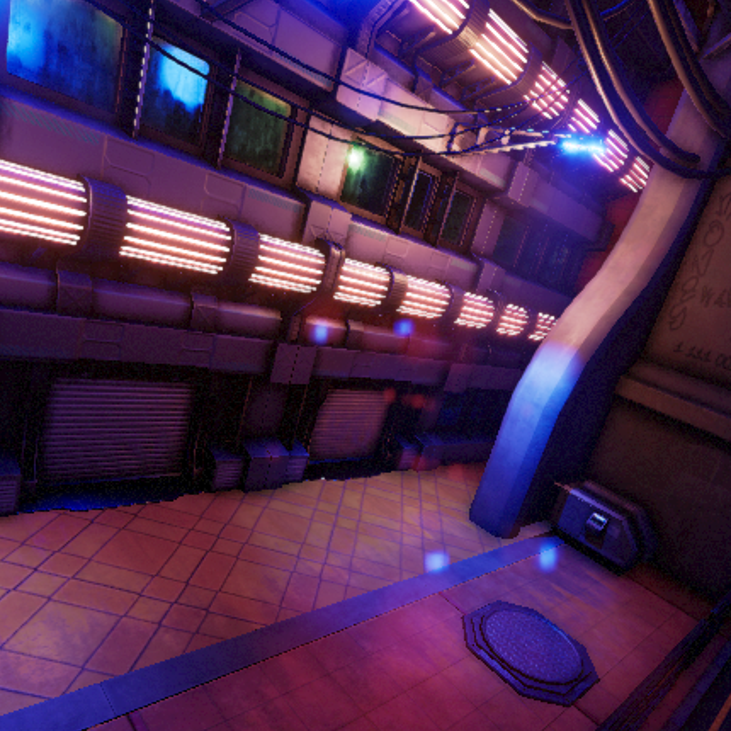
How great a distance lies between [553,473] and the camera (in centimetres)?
1232

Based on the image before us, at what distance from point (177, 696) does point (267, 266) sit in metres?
5.96

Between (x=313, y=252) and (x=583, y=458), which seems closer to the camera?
(x=313, y=252)

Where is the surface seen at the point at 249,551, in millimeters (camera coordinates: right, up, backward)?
(-1842, -3018, -8656)

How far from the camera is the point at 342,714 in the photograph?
5.94 m

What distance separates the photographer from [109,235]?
7.22 metres

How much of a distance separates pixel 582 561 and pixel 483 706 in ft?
19.0

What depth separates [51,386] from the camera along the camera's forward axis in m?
8.52

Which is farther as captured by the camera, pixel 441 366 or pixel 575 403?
pixel 441 366

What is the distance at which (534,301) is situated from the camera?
1491 centimetres

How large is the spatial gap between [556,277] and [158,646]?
47.4 feet

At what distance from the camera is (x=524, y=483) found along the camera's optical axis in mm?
11147

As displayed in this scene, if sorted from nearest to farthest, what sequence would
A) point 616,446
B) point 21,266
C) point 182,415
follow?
point 21,266, point 182,415, point 616,446

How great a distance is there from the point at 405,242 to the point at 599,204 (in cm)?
795

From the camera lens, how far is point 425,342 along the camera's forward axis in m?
13.0

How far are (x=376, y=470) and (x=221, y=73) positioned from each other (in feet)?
27.9

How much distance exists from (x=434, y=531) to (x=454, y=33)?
9072 mm

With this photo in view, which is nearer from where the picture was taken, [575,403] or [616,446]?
[575,403]

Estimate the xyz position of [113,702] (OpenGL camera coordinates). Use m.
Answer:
(-2.57, -3.47, -5.48)

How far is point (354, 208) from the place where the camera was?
35.4 feet

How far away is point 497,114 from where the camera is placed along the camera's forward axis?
1215cm

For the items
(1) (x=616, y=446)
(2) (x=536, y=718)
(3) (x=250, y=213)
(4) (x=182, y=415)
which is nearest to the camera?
(2) (x=536, y=718)

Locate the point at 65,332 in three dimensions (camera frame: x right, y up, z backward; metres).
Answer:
(-3.98, 0.38, -7.85)
